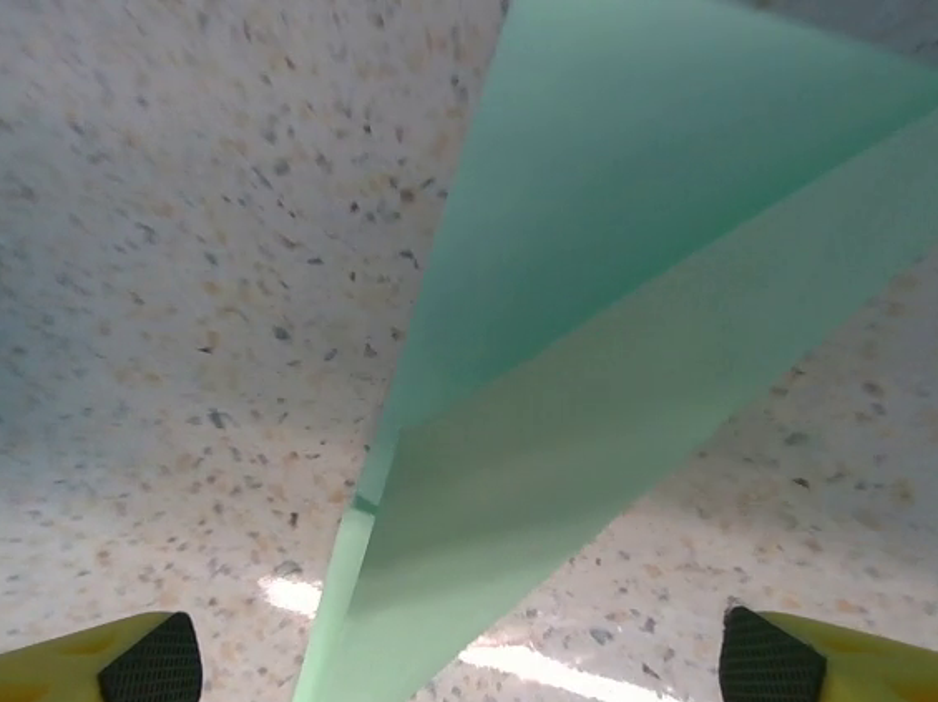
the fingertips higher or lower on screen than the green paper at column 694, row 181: Lower.
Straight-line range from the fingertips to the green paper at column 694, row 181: 9.0 cm.
